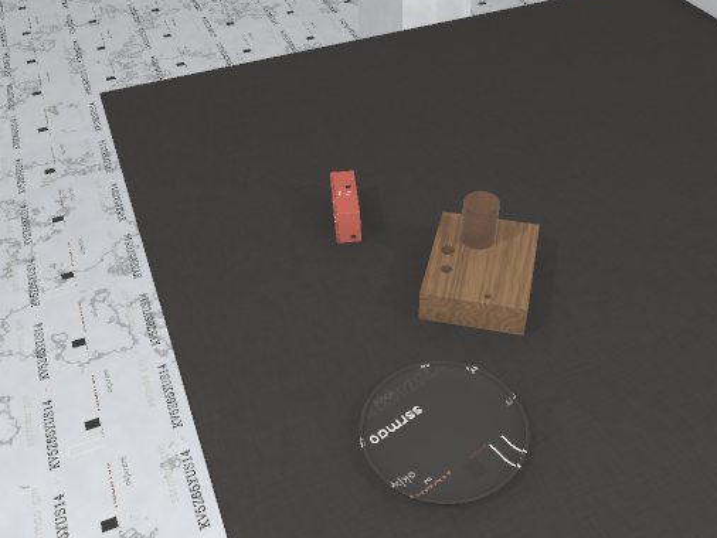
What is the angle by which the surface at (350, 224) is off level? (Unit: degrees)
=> 90°
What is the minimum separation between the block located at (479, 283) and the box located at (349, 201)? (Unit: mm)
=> 84 millimeters
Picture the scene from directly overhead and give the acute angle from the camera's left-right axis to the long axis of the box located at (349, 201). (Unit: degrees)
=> 85°
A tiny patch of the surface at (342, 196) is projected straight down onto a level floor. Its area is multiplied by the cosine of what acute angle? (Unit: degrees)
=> 0°
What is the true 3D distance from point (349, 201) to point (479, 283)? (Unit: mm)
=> 177 millimeters
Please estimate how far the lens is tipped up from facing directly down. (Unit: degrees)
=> 47°
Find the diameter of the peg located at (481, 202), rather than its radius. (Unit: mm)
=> 35 millimeters
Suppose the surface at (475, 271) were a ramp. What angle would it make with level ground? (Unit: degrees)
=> 0°
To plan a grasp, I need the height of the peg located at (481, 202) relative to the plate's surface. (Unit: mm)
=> 46 millimeters
